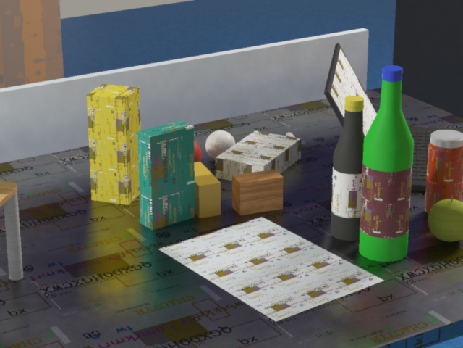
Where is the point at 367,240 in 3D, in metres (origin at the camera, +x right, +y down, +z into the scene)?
(0.212, 0.103, 1.837)

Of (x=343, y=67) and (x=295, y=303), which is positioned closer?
(x=295, y=303)

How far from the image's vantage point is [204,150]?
229.4 centimetres

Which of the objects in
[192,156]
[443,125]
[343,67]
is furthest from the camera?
[443,125]

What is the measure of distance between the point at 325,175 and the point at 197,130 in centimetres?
34.3

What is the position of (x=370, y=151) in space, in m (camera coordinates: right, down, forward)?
(0.210, -0.034, 1.786)

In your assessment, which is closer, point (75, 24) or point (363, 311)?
point (363, 311)

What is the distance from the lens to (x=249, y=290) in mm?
1747

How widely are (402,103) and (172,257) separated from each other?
89.6 cm

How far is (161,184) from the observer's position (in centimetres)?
192.9

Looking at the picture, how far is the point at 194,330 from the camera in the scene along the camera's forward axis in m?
1.637

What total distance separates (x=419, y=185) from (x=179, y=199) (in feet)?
1.447

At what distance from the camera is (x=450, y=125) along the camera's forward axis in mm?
2431

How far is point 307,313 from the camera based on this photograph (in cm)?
168.1

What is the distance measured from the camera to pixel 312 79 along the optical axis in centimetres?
266.9

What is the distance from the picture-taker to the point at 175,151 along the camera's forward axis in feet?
6.323

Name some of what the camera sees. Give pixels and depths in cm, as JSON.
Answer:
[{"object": "ball", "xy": [218, 143], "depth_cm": 221.0}]

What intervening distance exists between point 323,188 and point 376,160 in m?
0.338
